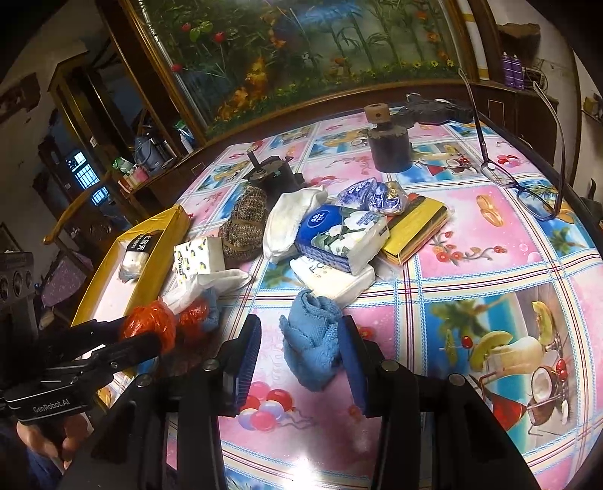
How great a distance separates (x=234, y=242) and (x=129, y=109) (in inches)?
98.45

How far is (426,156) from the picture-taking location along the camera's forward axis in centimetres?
28.8

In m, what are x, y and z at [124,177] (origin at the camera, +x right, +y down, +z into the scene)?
(-1.608, -0.770, 1.609)

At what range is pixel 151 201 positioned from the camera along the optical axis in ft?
6.26

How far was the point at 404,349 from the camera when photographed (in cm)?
13.9

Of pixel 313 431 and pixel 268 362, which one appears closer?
pixel 313 431

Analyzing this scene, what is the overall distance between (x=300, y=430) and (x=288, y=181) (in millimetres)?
275

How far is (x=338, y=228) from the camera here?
18.1cm

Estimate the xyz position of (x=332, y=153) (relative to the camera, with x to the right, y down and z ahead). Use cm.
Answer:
(6.5, -20.1, 39.9)

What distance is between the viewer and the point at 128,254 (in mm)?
329

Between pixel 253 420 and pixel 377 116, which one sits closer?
pixel 253 420

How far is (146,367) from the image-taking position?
209 millimetres

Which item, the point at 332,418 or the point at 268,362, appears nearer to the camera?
the point at 332,418

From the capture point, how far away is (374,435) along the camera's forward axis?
0.11m

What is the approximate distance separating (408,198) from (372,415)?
19.7 cm

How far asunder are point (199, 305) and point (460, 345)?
0.721 feet

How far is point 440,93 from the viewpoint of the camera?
827mm

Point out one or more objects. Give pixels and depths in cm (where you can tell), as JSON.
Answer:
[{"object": "bag", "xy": [149, 324], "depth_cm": 13.3}, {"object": "yellow flat pack", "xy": [415, 222], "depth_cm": 18.6}, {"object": "blue knitted cloth", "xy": [313, 343]}]
